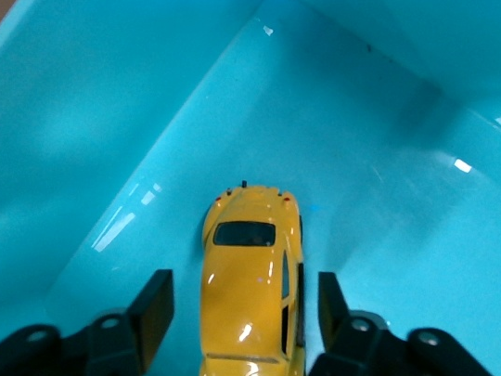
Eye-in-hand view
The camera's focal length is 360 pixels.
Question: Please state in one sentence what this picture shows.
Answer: The picture shows a yellow toy car on a glossy blue surface, positioned between the two black jaws of a gripper.

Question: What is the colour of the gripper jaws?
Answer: Black

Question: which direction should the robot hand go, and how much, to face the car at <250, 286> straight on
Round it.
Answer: right by 0 cm; up by 1 cm

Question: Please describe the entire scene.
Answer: A yellow toy car with dark windows rests inside what appears to be a glossy blue container with sloping sides. Two black gripper jaws extend from the bottom edge of the view, one on either side of the car. Several bright reflections are visible on the blue surface.

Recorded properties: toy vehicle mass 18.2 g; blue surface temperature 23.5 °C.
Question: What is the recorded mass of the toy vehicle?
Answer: The recorded mass of the toy vehicle is 18.2 g.

